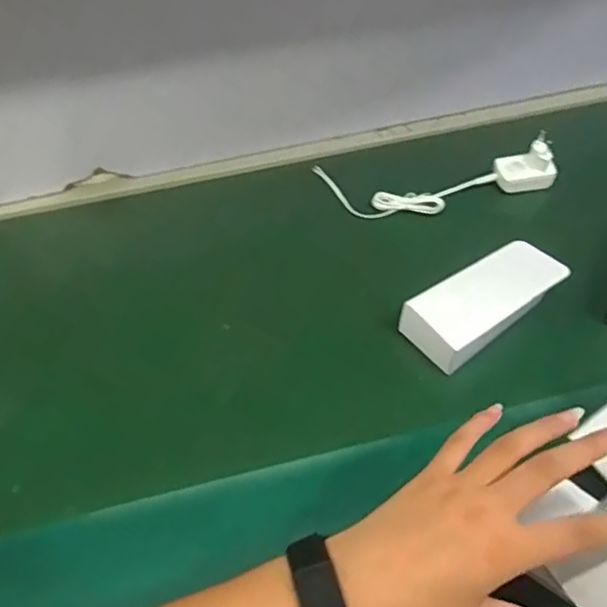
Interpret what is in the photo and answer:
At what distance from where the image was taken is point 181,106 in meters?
0.754

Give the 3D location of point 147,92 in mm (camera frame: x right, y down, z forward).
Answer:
(-192, -260, 726)

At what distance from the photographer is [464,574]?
0.287 m

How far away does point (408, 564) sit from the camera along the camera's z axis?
0.961 feet

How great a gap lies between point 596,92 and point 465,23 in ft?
0.645

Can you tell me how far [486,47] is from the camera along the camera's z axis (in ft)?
2.586

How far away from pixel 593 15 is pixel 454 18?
7.59 inches

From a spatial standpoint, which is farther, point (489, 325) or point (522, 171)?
point (522, 171)

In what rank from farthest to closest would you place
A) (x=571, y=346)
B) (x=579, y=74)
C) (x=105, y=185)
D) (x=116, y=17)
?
(x=579, y=74) → (x=105, y=185) → (x=116, y=17) → (x=571, y=346)

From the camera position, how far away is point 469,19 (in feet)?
2.535

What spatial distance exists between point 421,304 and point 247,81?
41.9cm

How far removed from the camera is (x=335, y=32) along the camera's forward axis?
759mm

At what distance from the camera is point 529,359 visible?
0.557 meters

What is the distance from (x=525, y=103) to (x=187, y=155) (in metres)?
0.455

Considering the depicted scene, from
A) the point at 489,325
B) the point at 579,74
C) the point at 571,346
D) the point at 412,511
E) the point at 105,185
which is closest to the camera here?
the point at 412,511

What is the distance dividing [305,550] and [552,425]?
0.153 meters

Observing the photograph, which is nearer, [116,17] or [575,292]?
[575,292]

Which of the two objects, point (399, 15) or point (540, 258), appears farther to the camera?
point (399, 15)

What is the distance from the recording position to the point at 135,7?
65.9 cm

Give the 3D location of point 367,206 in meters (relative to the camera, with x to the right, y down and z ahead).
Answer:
(0.072, -0.109, 0.663)

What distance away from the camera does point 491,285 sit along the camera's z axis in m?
0.531

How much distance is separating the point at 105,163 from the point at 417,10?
0.450 metres

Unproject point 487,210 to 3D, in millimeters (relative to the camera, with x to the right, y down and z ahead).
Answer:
(206, -104, 659)
